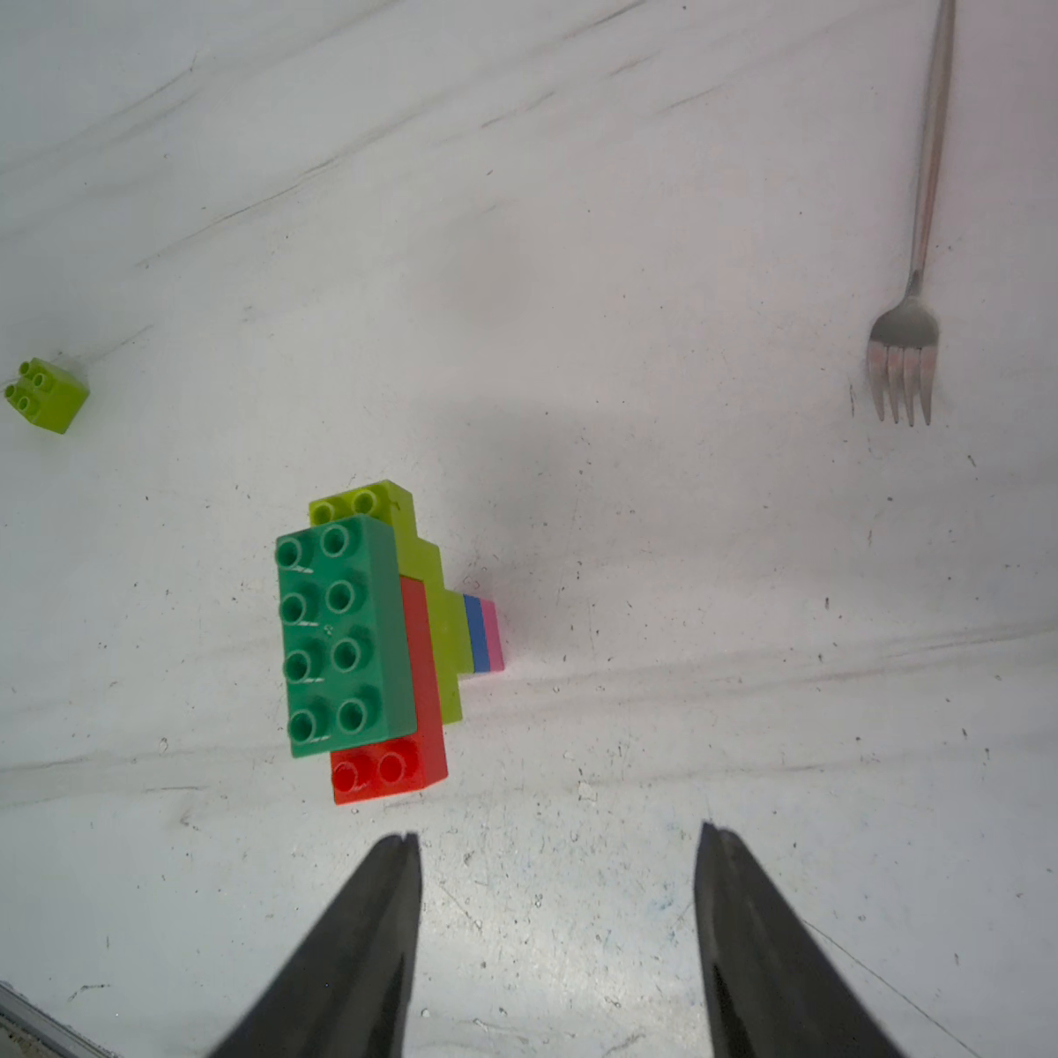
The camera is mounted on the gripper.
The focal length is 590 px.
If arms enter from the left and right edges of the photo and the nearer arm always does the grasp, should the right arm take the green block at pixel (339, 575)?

no

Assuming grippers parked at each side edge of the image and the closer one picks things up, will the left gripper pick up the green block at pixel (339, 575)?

yes

